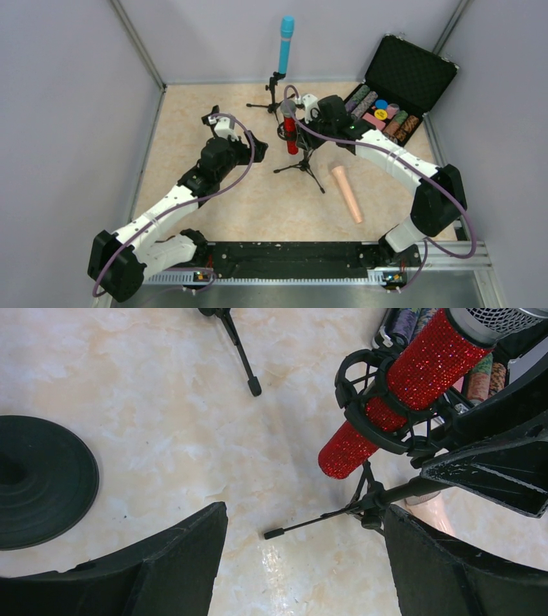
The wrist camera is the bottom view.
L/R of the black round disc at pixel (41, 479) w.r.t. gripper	left
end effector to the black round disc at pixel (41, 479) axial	7 centimetres
